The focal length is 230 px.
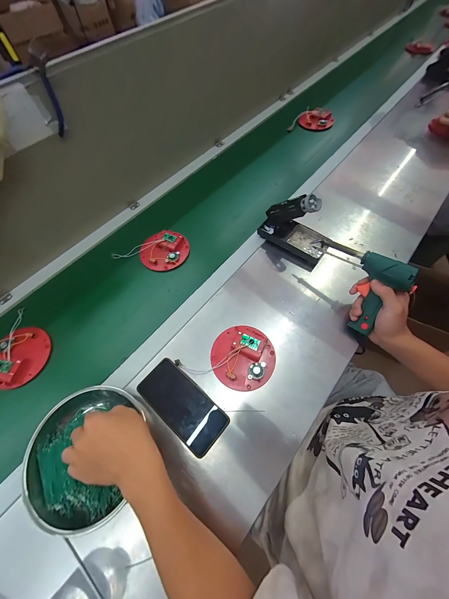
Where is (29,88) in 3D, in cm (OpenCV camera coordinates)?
(-34.7, -37.5, 40.9)

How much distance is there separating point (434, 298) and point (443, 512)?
3.832ft

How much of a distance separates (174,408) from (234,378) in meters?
0.118

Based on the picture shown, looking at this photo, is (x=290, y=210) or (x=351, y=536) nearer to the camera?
(x=351, y=536)

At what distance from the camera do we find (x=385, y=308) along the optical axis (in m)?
0.406

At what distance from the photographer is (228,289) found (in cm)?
52.4

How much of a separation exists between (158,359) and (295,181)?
1.112 m

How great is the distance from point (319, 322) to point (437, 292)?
90.5cm

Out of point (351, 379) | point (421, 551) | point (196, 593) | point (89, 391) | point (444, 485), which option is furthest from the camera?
point (351, 379)

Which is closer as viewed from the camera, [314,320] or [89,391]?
[89,391]

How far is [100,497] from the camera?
1.114 ft

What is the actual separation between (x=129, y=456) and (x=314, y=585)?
11.22 inches

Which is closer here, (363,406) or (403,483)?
(403,483)

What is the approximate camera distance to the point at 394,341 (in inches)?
16.29

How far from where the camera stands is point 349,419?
420 mm

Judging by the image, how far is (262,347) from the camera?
0.436 m

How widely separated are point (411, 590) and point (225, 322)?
385mm

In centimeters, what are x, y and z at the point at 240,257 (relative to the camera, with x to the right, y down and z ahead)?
(3.9, -10.4, 56.9)

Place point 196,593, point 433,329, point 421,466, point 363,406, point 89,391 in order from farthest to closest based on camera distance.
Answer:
point 433,329 > point 363,406 > point 89,391 > point 196,593 > point 421,466

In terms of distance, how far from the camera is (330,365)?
43.4 cm

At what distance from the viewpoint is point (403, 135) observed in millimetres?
990

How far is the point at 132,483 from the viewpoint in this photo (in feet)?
0.961

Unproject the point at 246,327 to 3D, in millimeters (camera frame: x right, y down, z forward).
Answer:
(44, 56, 465)
